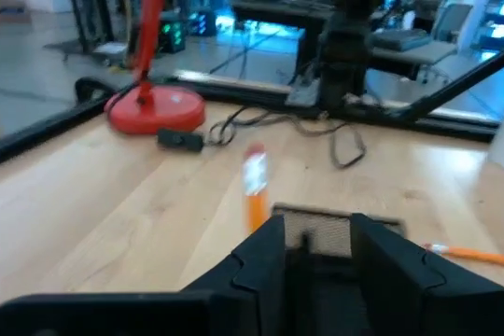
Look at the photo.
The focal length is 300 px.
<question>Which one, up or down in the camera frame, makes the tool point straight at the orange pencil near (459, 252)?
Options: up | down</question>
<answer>down</answer>
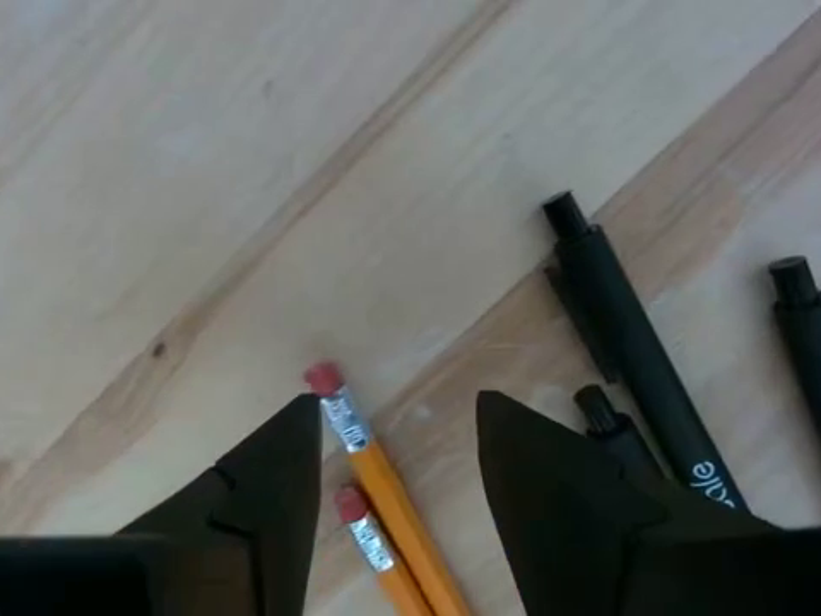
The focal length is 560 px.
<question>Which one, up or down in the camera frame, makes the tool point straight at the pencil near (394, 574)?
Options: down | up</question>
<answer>down</answer>
